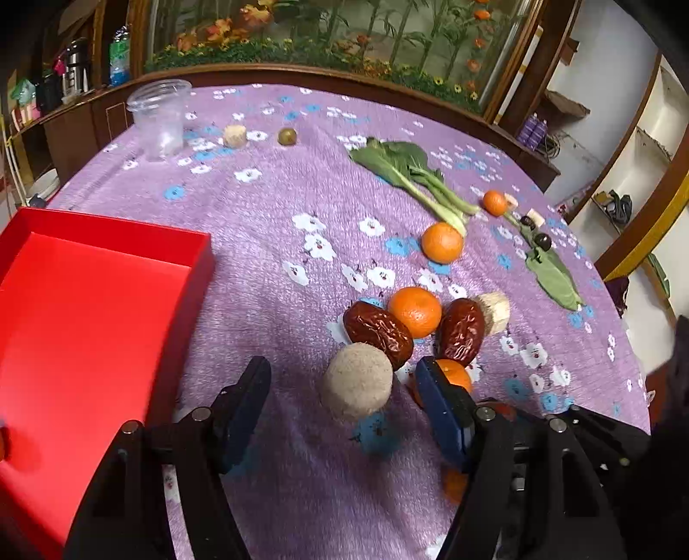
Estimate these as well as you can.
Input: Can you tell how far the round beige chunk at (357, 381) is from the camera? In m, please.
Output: It's 0.113 m away.
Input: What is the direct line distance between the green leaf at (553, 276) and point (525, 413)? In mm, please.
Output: It's about 229 mm.
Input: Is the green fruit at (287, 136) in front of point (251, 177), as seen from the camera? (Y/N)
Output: N
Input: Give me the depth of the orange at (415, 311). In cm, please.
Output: Maybe 15.2 cm.
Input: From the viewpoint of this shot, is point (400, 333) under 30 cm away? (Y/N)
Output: Y
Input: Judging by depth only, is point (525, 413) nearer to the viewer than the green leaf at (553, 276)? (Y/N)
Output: Y
